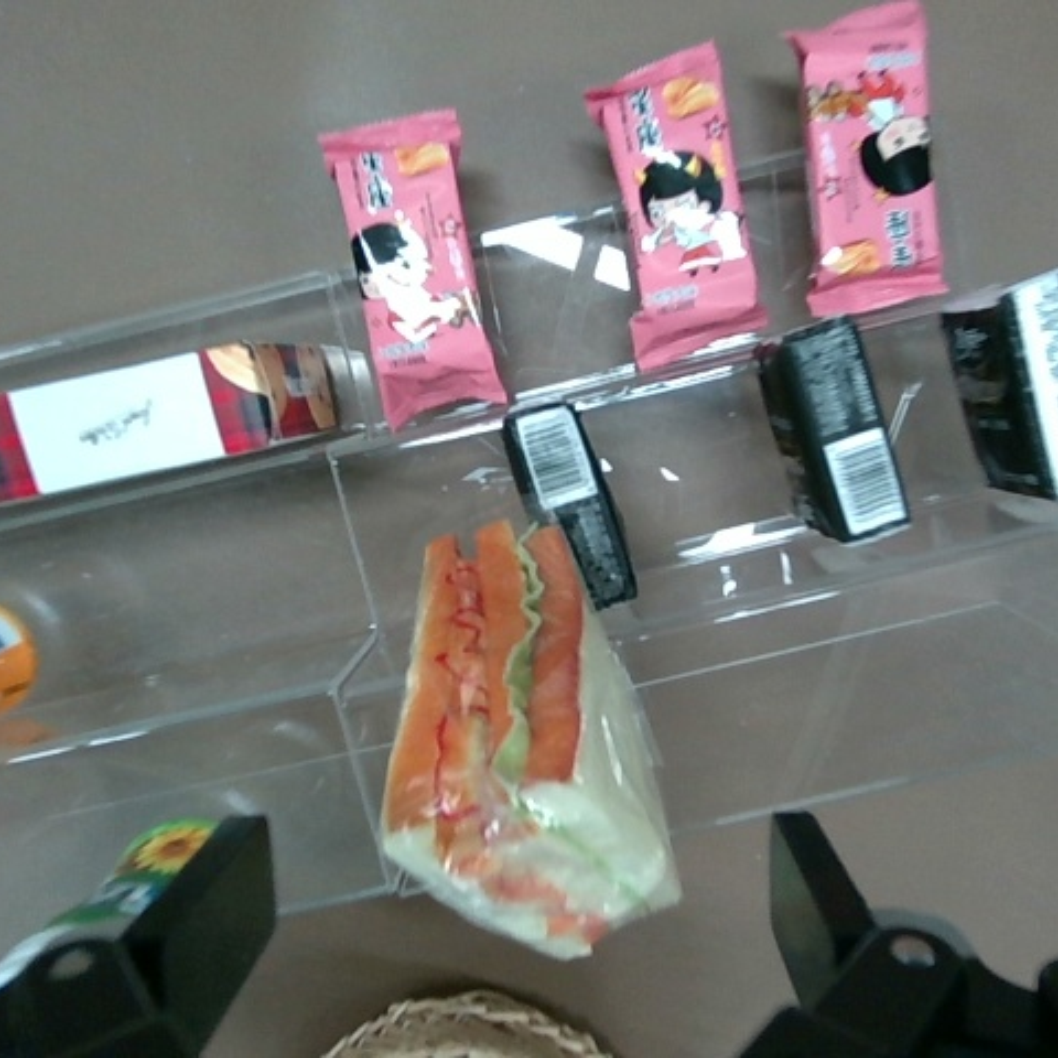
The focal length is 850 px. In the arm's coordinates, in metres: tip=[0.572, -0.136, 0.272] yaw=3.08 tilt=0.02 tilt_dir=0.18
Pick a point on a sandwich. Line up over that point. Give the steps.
Sandwich: at (510, 739)
Spot straight below the gripper: (541, 758)
Gap right in the image ≈ -0.007 m
Gap up in the image ≈ 0.001 m
Image right, in the arm's axes = (cos(yaw), sin(yaw)) = (cos(3.08), sin(3.08)) = (-0.998, 0.062)
Image up, in the arm's axes = (-sin(yaw), cos(yaw)) = (-0.062, -0.998)
Move = gap right × image right + gap up × image up = -0.007 × (-0.998, 0.062) + 0.001 × (-0.062, -0.998) = (0.007, -0.001) m
New position = tip + move = (0.572, -0.136) + (0.007, -0.001) = (0.579, -0.137) m
Distance to move = √(0.007² + (-0.001)²) = 0.007 m
Lined up already (within 0.02 m)? 0.007 < 0.02, so yes
